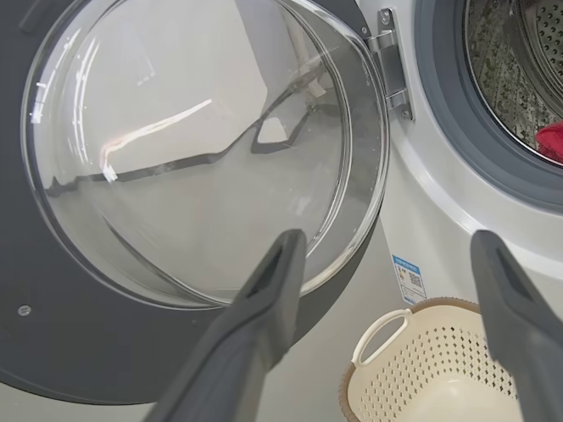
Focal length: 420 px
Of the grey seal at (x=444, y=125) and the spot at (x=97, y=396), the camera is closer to the spot at (x=97, y=396).
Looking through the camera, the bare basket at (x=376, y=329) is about 52.1 cm away.
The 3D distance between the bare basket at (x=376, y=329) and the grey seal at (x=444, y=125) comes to 26.8 cm.
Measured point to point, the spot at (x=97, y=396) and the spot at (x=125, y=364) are 2.5 cm apart.
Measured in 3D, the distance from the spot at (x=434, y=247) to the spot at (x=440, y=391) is 20.7 cm.
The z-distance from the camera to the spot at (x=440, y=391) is 56.9 cm.
